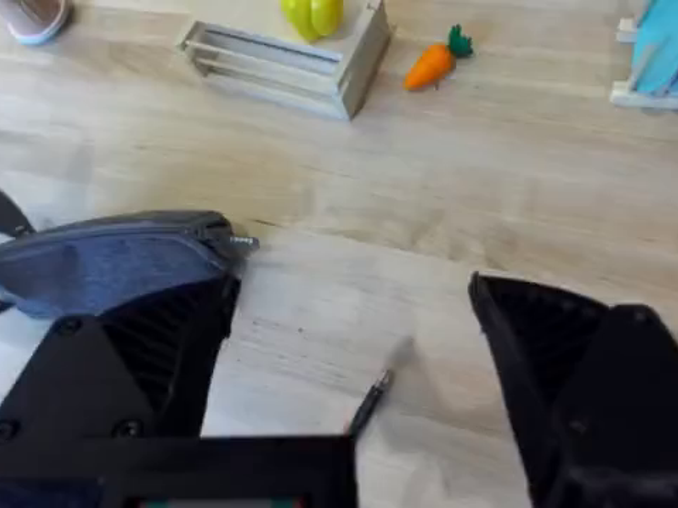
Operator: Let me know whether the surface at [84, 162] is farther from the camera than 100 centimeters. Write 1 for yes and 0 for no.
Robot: 0
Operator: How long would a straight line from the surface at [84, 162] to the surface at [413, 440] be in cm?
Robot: 46.0 centimeters
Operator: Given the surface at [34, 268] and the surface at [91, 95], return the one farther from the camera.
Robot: The surface at [91, 95]
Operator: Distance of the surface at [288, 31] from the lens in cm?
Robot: 49.7 centimeters
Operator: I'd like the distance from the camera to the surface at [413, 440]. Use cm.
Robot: 43.2 centimeters
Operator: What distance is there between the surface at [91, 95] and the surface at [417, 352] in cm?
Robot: 47.7 centimeters
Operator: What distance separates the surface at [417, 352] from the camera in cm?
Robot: 45.1 centimeters
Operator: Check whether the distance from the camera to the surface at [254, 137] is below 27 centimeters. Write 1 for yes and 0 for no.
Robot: 0
